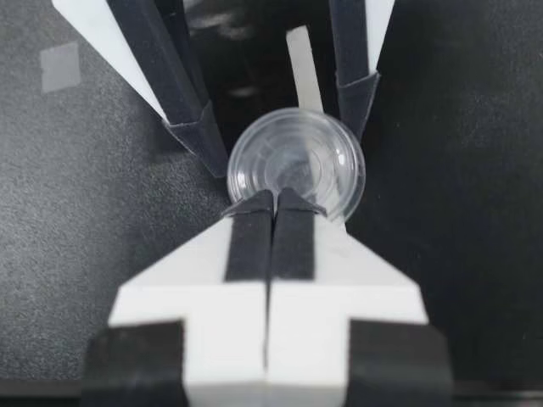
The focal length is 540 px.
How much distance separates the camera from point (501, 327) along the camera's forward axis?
0.191m

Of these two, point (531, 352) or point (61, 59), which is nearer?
point (531, 352)

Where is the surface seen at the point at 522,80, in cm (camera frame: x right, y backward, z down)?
(9.7, -20.7, -5.0)

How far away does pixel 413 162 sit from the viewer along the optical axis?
0.209 metres

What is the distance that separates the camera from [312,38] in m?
0.227

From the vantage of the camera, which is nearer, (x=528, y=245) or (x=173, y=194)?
(x=528, y=245)

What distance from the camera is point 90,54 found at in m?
0.247

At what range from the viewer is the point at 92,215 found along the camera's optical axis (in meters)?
0.230

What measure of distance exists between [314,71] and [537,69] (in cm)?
8.6

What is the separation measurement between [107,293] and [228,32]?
123 millimetres

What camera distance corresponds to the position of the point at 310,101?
0.726 ft

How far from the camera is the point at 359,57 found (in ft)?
0.509

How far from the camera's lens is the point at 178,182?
0.741 feet

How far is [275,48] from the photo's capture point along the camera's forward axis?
22.9 cm

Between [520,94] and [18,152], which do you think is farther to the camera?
[18,152]

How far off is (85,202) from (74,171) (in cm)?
1.5

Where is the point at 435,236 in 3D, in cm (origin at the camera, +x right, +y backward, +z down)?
(6.2, -20.1, 1.0)

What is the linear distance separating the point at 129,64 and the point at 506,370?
6.26 inches

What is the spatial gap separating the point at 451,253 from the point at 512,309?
1.10 inches

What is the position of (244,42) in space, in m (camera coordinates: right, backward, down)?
(-0.010, -0.232, -0.073)

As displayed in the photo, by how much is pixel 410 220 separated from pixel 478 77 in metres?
0.063
